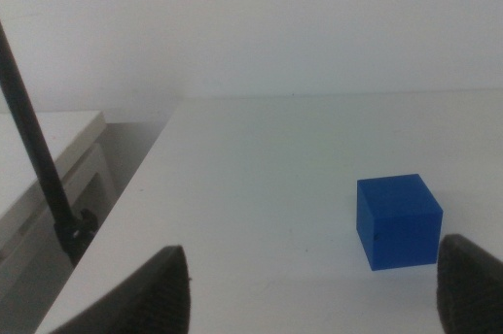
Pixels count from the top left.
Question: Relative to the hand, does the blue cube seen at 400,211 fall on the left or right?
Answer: Right.

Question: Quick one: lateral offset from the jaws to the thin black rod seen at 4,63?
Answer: 26.9 centimetres left.

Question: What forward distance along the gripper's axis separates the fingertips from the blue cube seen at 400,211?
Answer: 17.4 centimetres.

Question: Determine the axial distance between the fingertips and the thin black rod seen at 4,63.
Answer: 30.3 centimetres.

